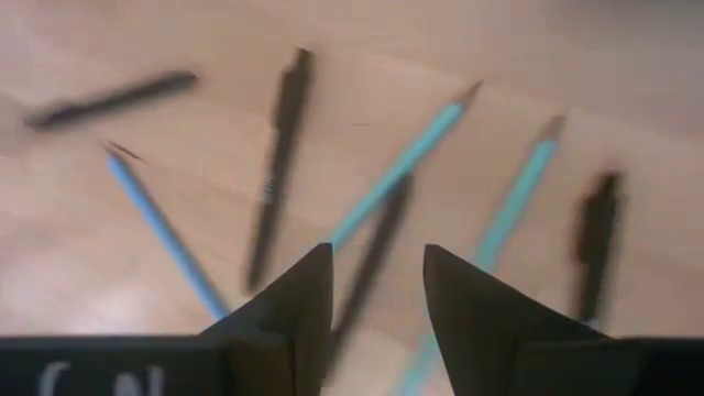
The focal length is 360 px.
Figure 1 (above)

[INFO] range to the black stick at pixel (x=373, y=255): 18.9 cm
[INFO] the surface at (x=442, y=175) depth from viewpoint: 16.9 cm
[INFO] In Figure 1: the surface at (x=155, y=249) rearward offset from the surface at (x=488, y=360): 18.5 cm
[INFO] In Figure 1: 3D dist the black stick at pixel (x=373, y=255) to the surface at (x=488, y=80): 10.1 cm
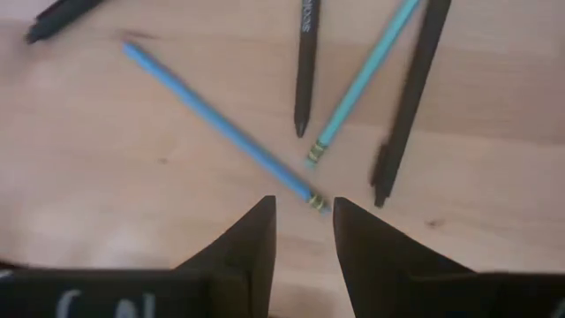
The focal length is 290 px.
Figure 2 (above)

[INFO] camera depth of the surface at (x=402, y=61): 16.4 cm
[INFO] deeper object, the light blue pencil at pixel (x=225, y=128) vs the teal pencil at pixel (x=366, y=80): the light blue pencil
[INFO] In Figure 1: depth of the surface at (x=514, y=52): 14.9 cm
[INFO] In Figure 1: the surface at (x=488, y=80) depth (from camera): 15.4 cm
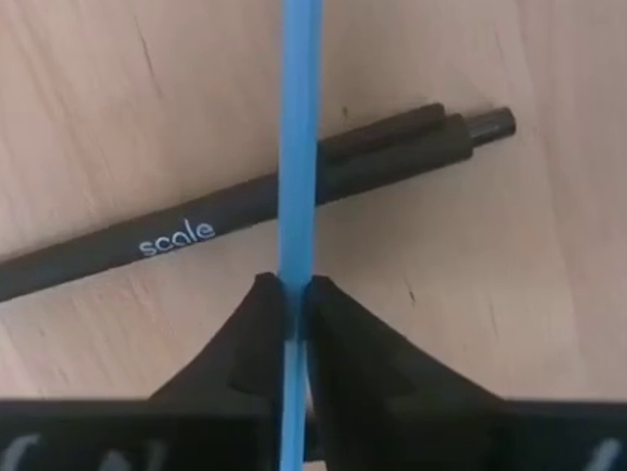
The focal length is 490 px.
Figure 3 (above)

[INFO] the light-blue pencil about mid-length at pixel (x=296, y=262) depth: 10.5 cm
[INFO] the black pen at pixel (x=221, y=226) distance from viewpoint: 10.8 cm
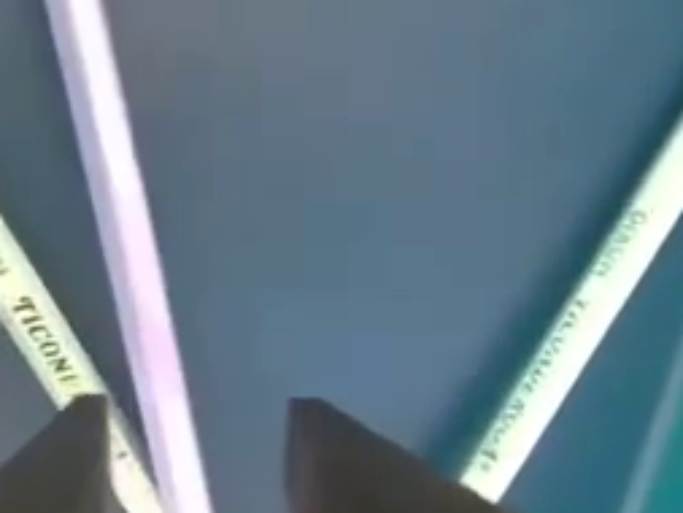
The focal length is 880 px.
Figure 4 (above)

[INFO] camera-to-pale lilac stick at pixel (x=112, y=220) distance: 11.5 cm
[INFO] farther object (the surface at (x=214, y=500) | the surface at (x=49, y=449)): the surface at (x=214, y=500)
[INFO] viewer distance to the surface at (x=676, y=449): 17.0 cm
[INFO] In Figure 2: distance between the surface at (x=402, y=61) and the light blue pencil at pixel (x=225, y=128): 11.8 cm
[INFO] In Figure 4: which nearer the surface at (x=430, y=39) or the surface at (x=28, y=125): the surface at (x=28, y=125)
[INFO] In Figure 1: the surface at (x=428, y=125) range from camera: 16.7 cm
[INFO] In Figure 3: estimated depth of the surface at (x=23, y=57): 10.2 cm
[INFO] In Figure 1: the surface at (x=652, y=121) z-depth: 13.8 cm
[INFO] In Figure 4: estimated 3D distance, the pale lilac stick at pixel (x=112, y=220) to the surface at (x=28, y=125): 1.7 cm
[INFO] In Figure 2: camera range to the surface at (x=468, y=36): 15.3 cm
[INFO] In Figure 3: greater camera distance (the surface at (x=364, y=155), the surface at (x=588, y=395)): the surface at (x=588, y=395)
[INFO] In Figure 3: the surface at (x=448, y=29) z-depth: 10.1 cm
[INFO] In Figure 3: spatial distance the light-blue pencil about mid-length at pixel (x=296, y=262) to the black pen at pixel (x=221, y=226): 1.9 cm
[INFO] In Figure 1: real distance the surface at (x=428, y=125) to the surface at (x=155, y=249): 20.0 cm
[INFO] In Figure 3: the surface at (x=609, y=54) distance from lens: 10.3 cm
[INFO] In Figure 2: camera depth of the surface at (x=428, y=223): 19.9 cm
